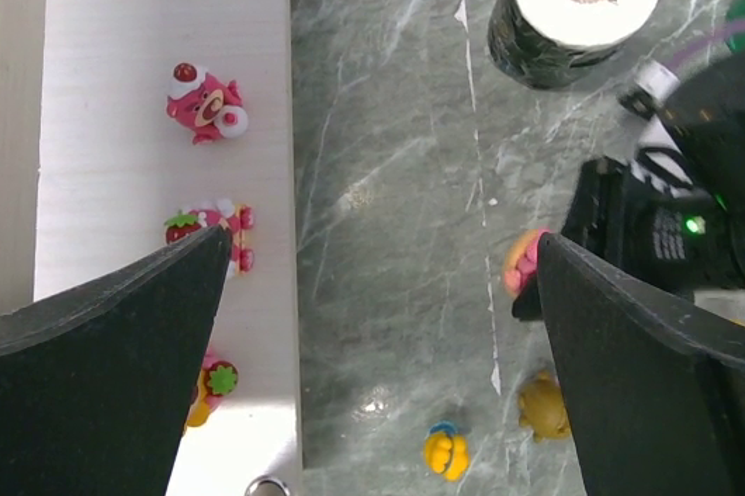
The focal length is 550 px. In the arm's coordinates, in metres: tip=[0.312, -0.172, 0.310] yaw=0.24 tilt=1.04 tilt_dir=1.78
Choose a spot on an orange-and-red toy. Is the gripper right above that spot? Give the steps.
Orange-and-red toy: at (214, 381)
Where the gripper would land: (380, 258)
Error right in the image: about -0.104 m
Error up in the image: about -0.080 m
Image right, in the arm's axes = (cos(yaw), sin(yaw)) = (cos(0.24), sin(0.24)) = (0.971, 0.238)
Image up, in the arm's axes = (-sin(yaw), cos(yaw)) = (-0.238, 0.971)
Move = error right * image right + error up * image up = -0.104 * (0.971, 0.238) + (-0.080) * (-0.238, 0.971) = (-0.082, -0.102) m
Target = tip + move = (0.312, -0.172) + (-0.082, -0.102) = (0.230, -0.274) m
Distance to move = sqrt((-0.082)^2 + (-0.102)^2) = 0.131 m
Lined up (within 0.02 m)? 0.131 >= 0.02, so no
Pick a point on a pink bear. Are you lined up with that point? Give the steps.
Pink bear: at (207, 103)
Where the gripper would land: (380, 258)
Error right in the image: about -0.112 m
Error up in the image: about 0.094 m
Image right, in the arm's axes = (cos(yaw), sin(yaw)) = (cos(0.24), sin(0.24)) = (0.971, 0.238)
Image up, in the arm's axes = (-sin(yaw), cos(yaw)) = (-0.238, 0.971)
Move = error right * image right + error up * image up = -0.112 * (0.971, 0.238) + 0.094 * (-0.238, 0.971) = (-0.131, 0.065) m
Target = tip + move = (0.312, -0.172) + (-0.131, 0.065) = (0.181, -0.107) m
Distance to move = sqrt((-0.131)^2 + 0.065^2) = 0.146 m
Lined up (within 0.02 m)? 0.146 >= 0.02, so no
